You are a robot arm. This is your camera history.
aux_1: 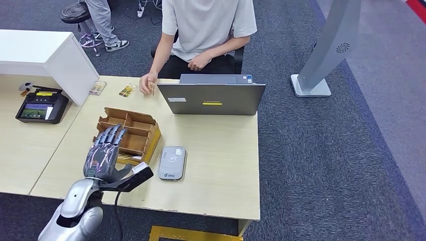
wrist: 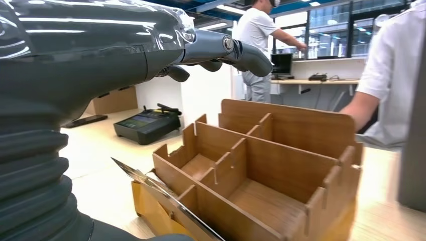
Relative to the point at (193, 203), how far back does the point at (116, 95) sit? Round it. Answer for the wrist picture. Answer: about 91 centimetres
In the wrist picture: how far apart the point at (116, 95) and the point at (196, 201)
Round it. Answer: about 105 centimetres
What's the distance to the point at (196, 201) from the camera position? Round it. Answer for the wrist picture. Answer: about 21 centimetres
